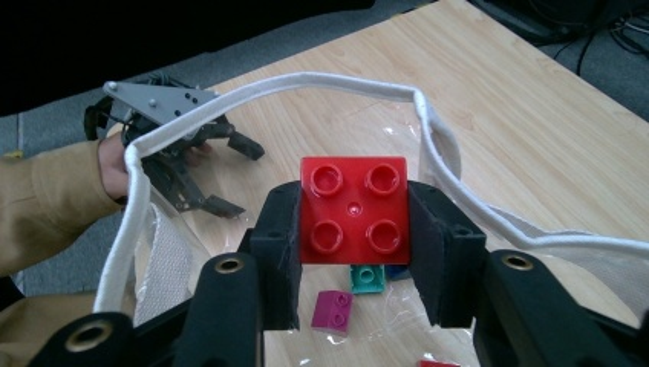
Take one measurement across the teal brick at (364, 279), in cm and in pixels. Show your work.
Real size ≈ 3.1 cm
Opposite edges: (351, 279), (384, 279)
Size in pixels = 384 − 351 = 33 px
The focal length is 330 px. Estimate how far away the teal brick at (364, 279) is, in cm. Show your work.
Depth = focal length × real size / size in pixels = 330 × 3.1 / 33 = 31.0 cm
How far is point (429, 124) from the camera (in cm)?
16.4
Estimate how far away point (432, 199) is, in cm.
8.9
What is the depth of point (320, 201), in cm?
9.8
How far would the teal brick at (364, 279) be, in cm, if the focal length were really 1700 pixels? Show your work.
Depth = focal length × real size / size in pixels = 1700 × 3.1 / 33 = 159.7 cm
